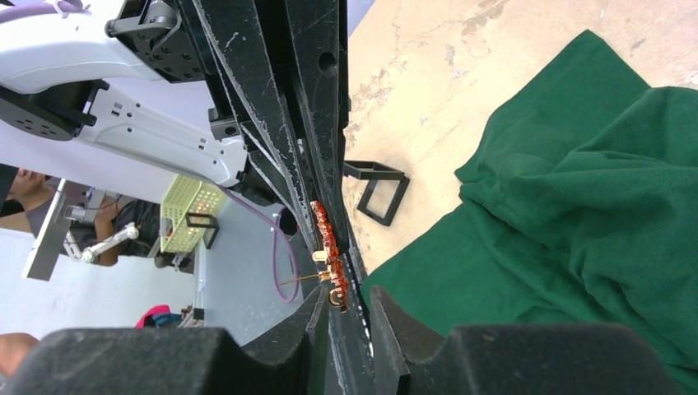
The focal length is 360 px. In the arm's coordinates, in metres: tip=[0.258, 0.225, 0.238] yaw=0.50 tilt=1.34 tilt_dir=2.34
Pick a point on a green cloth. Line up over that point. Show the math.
Green cloth: pixel (607, 267)
Spot straight below the gripper: (566, 333)
Error right in the picture ≈ 0.063 m
Error up in the picture ≈ 0.019 m
Picture right, in the arm's axes = (cos(yaw), sin(yaw)) = (cos(0.50), sin(0.50)) = (0.878, 0.479)
Picture up, in the arm's axes = (-sin(yaw), cos(yaw)) = (-0.479, 0.878)
Move = error right × picture right + error up × picture up = 0.063 × (0.878, 0.479) + 0.019 × (-0.479, 0.878) = (0.046, 0.047) m
Target = tip + move = (0.258, 0.225) + (0.046, 0.047) = (0.304, 0.272) m
Length of the move = √(0.046² + 0.047²) = 0.066 m
Lined up to begin with (within 0.02 m)? 0.066 ≥ 0.02, so no
